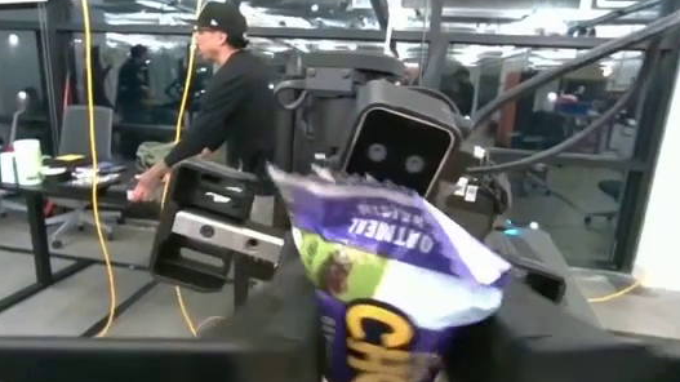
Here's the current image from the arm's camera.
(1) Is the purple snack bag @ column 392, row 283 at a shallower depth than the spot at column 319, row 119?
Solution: Yes.
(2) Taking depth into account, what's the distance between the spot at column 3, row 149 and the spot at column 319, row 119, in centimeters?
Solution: 252.7 cm.
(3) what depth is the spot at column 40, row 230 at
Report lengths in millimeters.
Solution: 2606 mm.
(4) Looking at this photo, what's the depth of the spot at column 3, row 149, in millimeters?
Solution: 2101 mm.
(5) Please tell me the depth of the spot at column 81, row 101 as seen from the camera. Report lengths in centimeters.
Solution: 365.4 cm.
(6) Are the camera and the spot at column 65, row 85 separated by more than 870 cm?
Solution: No.
